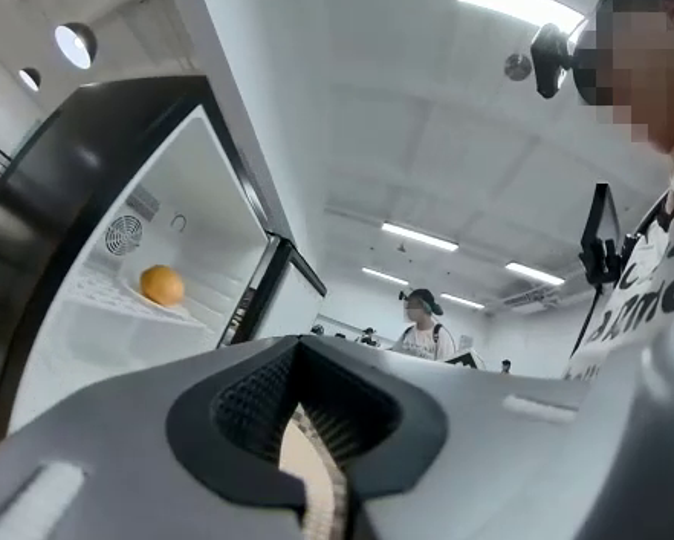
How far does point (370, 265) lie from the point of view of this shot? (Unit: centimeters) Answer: 689.8cm
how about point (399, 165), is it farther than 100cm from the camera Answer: yes
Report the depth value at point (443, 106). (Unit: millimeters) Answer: 2198mm
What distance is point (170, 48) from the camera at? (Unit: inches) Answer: 66.5in
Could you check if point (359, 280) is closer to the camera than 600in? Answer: yes
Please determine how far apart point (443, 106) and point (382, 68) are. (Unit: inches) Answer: 33.4in
